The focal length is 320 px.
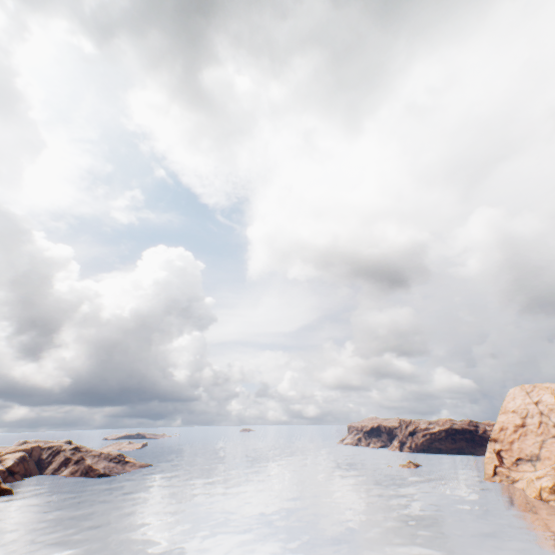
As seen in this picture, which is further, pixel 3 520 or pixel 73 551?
pixel 3 520

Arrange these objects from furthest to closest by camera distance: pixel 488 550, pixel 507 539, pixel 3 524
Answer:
pixel 3 524
pixel 507 539
pixel 488 550

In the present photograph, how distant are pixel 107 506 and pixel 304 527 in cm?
4883

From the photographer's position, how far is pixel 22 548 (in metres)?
52.3

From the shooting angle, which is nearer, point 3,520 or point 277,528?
point 277,528

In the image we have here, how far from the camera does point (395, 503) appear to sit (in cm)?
7361

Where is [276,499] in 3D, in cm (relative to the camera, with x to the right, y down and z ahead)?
(-35, 5604, 7873)

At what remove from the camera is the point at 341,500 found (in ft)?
252

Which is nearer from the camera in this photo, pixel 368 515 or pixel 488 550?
pixel 488 550

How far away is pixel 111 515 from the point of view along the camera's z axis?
68.5m

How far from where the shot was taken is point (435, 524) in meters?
60.0

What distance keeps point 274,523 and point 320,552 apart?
1604 cm

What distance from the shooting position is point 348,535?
55417 millimetres

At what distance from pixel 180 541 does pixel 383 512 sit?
42013 mm

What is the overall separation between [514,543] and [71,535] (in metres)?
76.6

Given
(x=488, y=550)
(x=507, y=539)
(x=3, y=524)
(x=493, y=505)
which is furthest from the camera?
(x=493, y=505)

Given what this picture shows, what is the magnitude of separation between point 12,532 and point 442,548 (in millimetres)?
76995

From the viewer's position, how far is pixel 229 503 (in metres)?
76.0

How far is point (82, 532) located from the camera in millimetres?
58954

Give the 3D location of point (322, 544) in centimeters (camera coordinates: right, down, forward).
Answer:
(752, 4454, 5199)

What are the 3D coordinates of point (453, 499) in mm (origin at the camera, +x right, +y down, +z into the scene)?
(42596, 54280, 76108)

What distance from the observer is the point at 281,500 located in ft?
255

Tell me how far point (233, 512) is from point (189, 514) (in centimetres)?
943
